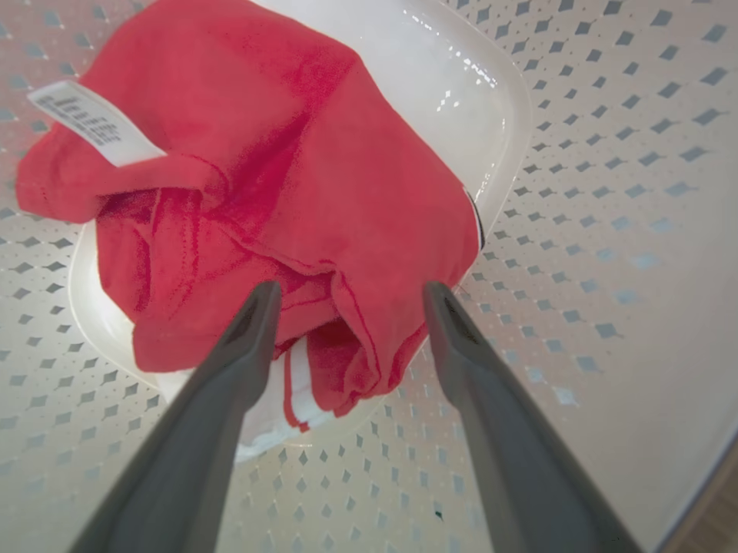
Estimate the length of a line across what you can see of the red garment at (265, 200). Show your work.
Physical span: about 14.1 cm
Edge pixels: (126, 313), (386, 103)
Span in the image = sqrt((386 - 126)^2 + (313 - 103)^2) = 334 px
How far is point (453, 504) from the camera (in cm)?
13.0
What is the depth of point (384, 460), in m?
0.167
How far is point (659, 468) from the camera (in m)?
0.085
